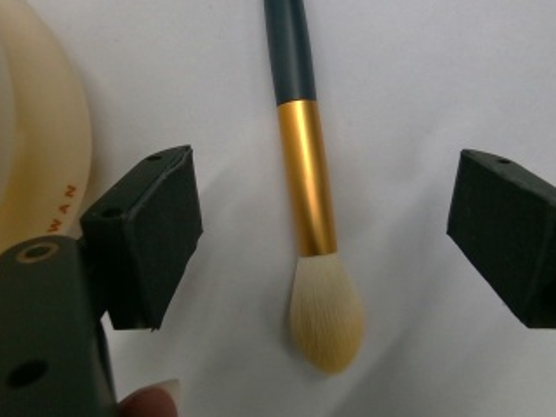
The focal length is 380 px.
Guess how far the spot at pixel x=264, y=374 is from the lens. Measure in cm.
12.4 centimeters
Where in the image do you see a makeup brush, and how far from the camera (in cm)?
x=310, y=174, 11.5 centimeters
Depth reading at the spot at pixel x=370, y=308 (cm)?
12.4 centimeters
